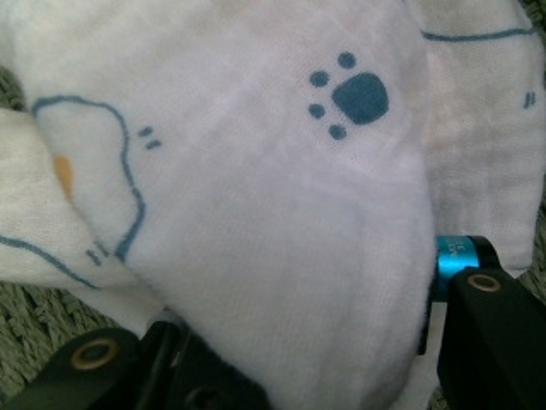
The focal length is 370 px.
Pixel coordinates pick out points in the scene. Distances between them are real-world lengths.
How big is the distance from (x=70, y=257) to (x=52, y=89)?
0.038 metres

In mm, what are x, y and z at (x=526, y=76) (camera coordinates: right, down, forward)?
(61, -31, 84)

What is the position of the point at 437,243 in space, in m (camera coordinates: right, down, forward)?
(0.036, 0.008, 0.078)

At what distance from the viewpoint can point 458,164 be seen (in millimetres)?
90

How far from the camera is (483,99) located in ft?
0.287

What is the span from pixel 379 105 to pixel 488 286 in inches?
1.72

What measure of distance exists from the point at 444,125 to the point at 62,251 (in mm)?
98

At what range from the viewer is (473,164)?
0.293 ft

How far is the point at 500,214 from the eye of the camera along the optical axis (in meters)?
0.089

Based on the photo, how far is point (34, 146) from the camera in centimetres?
9.6

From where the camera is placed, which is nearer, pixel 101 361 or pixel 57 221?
pixel 101 361

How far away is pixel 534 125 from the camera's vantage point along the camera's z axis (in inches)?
3.38

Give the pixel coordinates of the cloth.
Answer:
(282, 171)

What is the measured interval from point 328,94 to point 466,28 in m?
0.040

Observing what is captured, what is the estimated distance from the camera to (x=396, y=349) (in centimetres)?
6.6

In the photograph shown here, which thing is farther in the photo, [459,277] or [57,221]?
[57,221]

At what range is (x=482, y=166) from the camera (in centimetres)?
8.9

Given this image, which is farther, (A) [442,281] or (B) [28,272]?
(B) [28,272]
